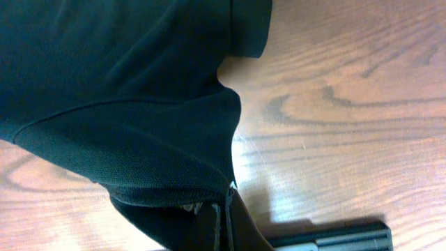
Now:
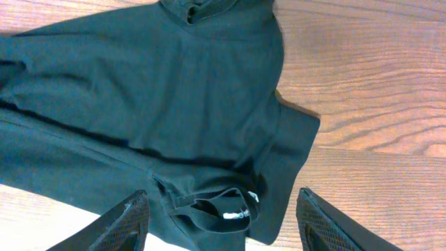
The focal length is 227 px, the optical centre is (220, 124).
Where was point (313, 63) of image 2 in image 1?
out of view
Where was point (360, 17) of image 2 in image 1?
out of view
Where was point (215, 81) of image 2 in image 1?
out of view
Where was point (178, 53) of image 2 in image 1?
out of view
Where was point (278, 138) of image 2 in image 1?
out of view
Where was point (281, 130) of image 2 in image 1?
out of view
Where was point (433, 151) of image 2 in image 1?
out of view
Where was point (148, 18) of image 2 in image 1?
out of view
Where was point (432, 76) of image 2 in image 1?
out of view
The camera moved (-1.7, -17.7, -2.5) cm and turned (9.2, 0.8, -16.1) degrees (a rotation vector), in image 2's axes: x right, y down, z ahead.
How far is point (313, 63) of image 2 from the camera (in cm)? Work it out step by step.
Match in image 1: out of view, so can't triangulate
Estimated depth ≈ 33.0 cm
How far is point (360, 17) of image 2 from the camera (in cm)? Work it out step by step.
Match in image 1: out of view, so can't triangulate
Estimated depth ≈ 32.6 cm
